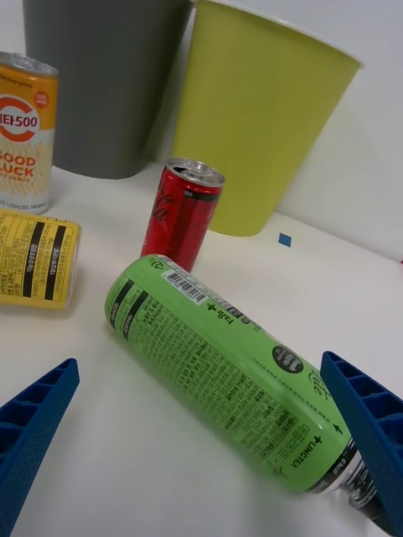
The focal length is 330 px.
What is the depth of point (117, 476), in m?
0.170
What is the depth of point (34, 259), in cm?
20.3
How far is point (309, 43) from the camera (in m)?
0.299
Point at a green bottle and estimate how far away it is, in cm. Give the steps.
Position in the image: (231, 377)
Edge pixels: (123, 272), (372, 497)
Size in the image = √((372 − 123)² + (497 − 272)²) = 336 px
Actual size ≈ 18.5 cm
Depth = focal length × actual size / size in the image = 330 × 18.5 / 336 = 18.2 cm
